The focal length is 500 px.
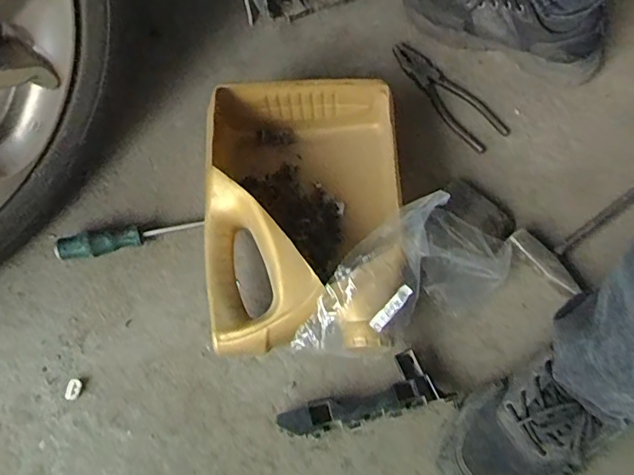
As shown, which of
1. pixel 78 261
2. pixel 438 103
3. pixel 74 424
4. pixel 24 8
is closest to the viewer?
pixel 24 8

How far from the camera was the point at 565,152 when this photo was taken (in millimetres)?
620

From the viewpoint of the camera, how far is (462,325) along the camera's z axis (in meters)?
0.546

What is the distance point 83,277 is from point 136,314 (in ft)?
0.262

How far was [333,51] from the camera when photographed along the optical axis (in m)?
0.687

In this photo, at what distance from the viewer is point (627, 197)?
0.590 m

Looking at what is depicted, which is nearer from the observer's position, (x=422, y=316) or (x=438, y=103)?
(x=422, y=316)

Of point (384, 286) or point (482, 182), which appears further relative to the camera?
point (482, 182)

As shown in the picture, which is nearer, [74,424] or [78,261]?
[74,424]

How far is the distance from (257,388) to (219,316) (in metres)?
0.104

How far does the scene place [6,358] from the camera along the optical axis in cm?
56.3

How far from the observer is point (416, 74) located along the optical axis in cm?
66.6

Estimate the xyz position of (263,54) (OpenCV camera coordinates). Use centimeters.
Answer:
(-7.2, -24.7, 67.7)

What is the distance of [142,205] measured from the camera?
0.614 meters

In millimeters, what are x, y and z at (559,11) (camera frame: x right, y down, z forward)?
(273, -254, 565)

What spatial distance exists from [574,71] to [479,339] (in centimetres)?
36.8

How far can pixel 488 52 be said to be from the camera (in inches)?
26.31

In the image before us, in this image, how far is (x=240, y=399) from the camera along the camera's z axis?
0.536 meters

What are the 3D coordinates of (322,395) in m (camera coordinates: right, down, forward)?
(0.006, 0.164, 0.521)

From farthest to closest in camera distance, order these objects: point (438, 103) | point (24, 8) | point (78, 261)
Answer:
point (438, 103) > point (78, 261) > point (24, 8)

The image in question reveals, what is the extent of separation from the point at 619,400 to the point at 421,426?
1.079 ft

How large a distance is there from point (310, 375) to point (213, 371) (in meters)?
0.106

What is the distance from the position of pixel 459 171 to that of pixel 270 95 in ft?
0.796
